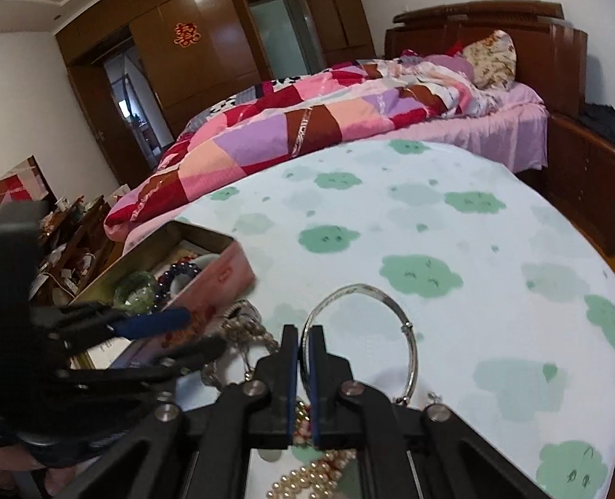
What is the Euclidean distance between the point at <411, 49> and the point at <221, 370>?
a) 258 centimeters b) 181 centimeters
a
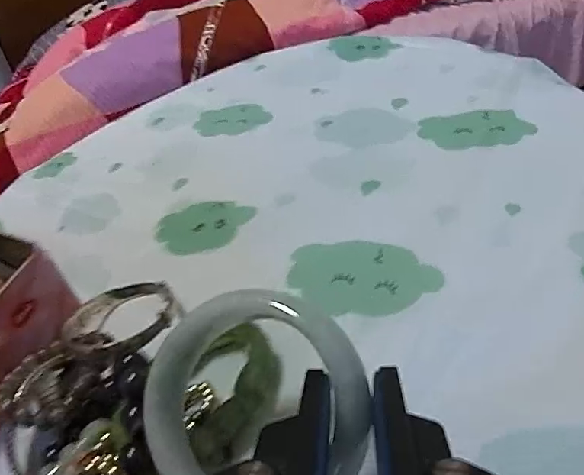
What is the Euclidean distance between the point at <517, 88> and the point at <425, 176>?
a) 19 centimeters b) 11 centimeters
b
